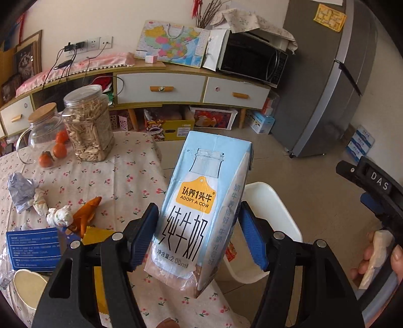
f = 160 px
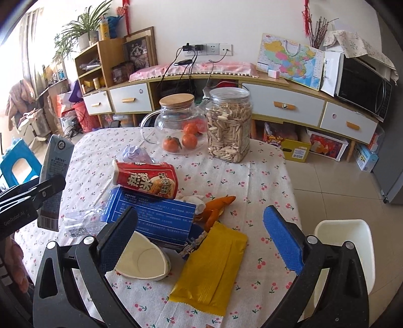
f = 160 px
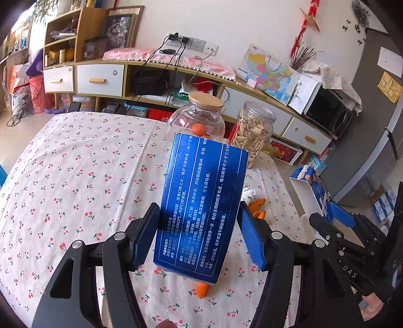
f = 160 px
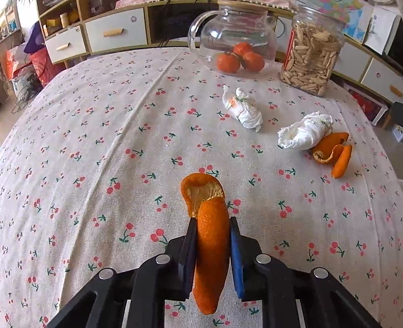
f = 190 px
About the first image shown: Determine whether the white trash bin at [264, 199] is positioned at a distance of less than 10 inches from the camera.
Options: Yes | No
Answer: No
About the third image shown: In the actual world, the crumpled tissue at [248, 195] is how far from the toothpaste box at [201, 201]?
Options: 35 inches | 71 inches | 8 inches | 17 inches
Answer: 8 inches
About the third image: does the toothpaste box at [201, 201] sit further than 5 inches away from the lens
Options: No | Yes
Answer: No
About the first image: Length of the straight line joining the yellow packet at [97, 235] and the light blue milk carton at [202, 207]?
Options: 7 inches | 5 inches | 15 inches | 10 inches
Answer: 7 inches
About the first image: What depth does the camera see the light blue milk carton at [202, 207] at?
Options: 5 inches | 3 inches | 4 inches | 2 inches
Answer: 4 inches
